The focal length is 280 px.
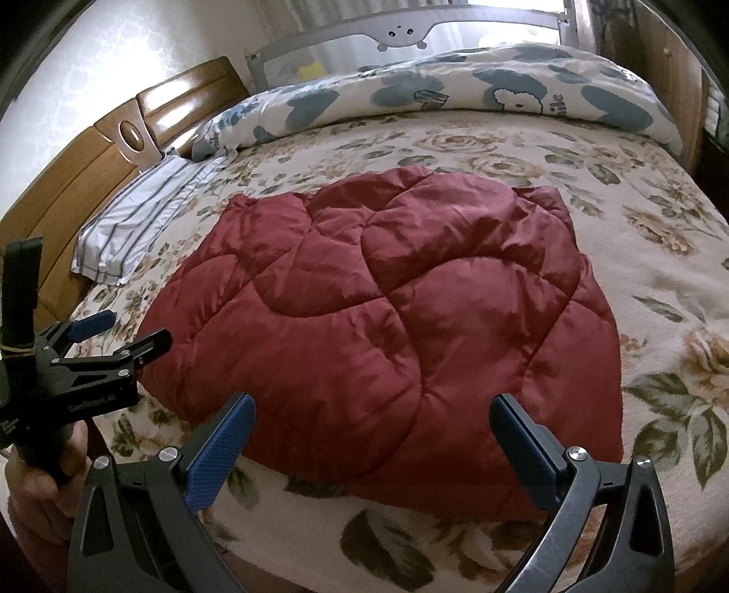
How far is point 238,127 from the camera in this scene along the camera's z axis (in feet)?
2.885

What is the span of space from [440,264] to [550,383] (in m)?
0.111

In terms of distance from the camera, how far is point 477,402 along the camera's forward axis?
14.3 cm

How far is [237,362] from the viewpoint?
0.185 m

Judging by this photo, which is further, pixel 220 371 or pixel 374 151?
pixel 374 151

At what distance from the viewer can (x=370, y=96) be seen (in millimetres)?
700

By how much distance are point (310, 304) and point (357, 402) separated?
0.080m

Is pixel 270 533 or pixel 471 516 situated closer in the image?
pixel 471 516

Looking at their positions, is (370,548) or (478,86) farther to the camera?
(478,86)

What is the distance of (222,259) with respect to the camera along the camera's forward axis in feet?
0.920

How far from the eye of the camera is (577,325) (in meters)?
0.156

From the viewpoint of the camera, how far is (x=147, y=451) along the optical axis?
0.817 feet

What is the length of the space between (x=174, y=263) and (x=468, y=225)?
2.069 ft

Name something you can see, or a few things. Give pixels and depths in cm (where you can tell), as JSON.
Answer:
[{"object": "glossy wooden headboard", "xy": [151, 119]}, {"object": "duvet", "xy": [501, 86], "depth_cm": 56.3}]

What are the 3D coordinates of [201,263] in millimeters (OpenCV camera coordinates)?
(-205, -58, 294)

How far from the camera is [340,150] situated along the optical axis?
641 millimetres

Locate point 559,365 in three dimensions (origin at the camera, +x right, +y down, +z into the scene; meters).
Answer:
(0.119, 0.034, 0.145)

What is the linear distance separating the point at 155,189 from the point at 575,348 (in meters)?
1.300
